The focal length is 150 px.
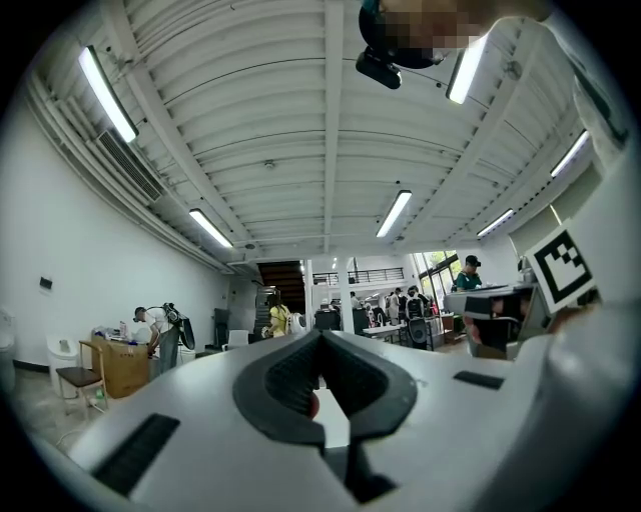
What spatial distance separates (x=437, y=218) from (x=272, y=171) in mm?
3506

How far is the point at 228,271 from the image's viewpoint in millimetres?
4187

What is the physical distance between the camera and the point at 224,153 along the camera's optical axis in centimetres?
143.5

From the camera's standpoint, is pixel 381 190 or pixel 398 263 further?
pixel 398 263

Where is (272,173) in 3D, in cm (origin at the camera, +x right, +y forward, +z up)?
(-59.7, 183.0, 109.8)

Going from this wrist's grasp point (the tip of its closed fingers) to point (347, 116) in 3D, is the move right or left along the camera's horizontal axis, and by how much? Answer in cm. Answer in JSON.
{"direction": "right", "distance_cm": 29.3}

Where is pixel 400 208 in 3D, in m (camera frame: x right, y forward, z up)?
(1.275, 2.122, 0.732)

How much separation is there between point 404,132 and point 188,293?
496.6 centimetres

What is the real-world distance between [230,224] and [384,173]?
2.634 meters

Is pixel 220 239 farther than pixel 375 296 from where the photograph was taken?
No

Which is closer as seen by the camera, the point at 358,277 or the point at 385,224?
the point at 385,224

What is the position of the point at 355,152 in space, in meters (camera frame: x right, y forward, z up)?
(0.455, 1.612, 1.264)

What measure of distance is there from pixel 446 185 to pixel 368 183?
52.78 inches

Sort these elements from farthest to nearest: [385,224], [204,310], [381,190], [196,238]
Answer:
[204,310] → [196,238] → [385,224] → [381,190]

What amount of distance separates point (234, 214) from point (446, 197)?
368.1cm

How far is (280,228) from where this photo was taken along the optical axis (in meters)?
3.039

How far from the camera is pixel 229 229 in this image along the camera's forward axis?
285.6 centimetres

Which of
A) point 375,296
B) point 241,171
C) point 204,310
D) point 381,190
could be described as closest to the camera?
point 241,171

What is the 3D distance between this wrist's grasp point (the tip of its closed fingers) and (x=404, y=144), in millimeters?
2225

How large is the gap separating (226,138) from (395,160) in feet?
6.814

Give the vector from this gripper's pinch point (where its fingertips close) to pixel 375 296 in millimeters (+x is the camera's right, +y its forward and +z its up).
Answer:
(2204, 5420, -1536)

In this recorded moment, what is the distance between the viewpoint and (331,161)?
5.118 feet

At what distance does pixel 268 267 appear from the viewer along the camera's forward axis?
4356 mm

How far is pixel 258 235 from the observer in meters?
3.213

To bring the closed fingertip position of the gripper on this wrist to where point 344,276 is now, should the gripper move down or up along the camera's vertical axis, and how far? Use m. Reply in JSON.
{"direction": "down", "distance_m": 0.469}

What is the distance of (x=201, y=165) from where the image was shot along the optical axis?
1.497 m

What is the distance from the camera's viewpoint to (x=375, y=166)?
1.799 metres
